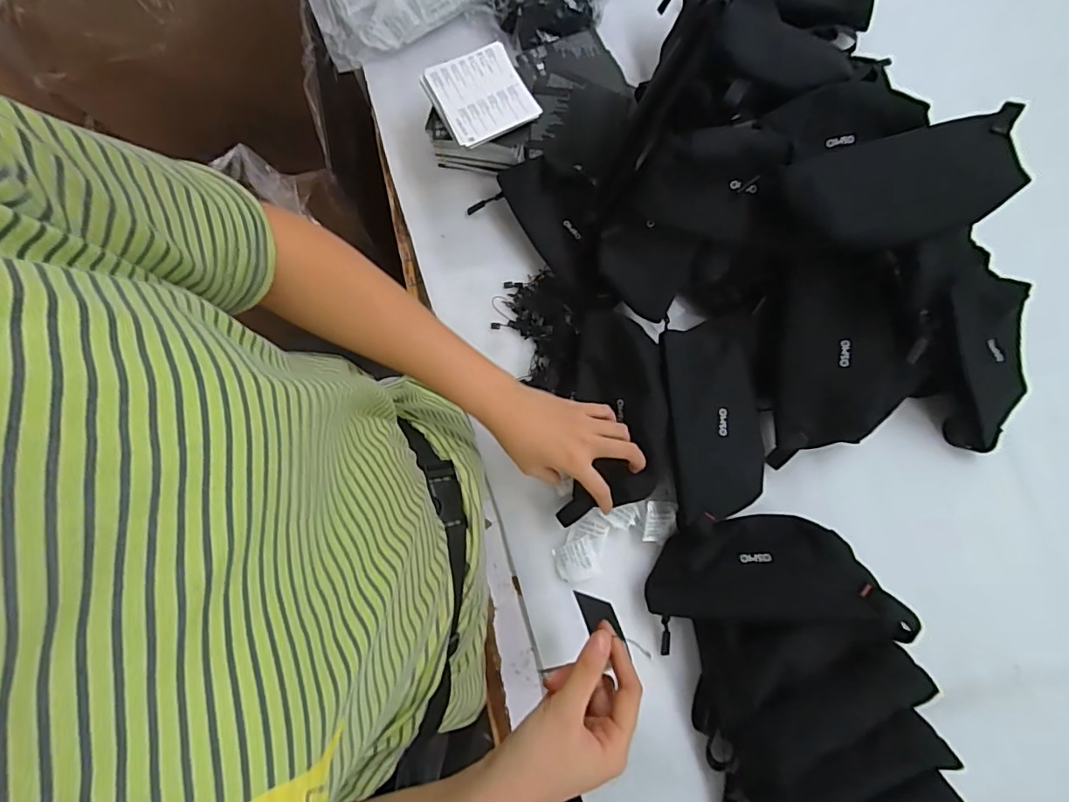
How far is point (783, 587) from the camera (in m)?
0.467
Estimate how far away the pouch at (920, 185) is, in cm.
45.1
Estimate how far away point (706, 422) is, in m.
0.505
